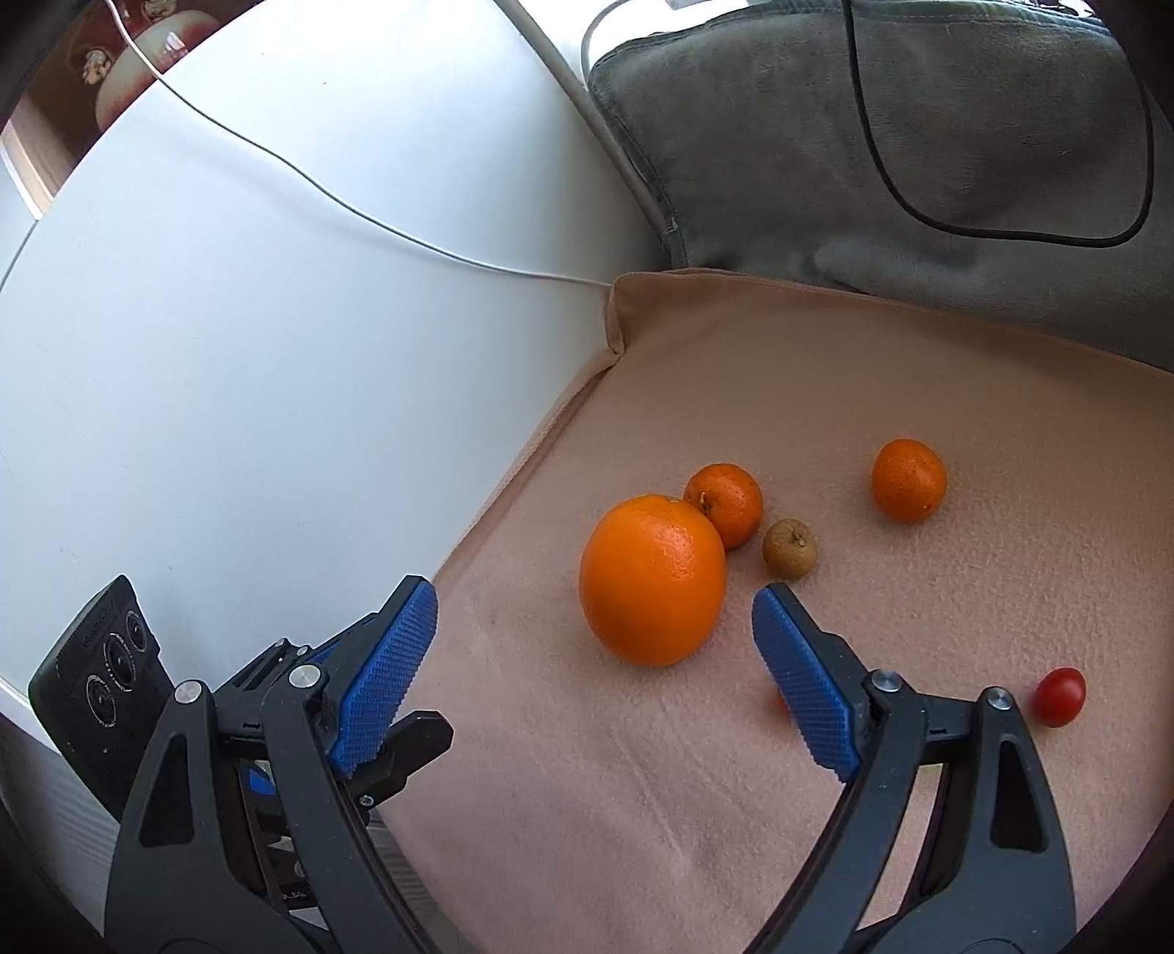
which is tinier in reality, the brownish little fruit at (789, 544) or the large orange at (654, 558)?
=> the brownish little fruit
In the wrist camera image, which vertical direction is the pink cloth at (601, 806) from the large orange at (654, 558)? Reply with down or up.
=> down
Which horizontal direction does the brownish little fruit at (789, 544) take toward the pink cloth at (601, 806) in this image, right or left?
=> left
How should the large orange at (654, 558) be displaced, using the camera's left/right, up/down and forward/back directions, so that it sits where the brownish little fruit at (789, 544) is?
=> right by 2.4 inches, up by 0.1 inches, forward by 0.2 inches
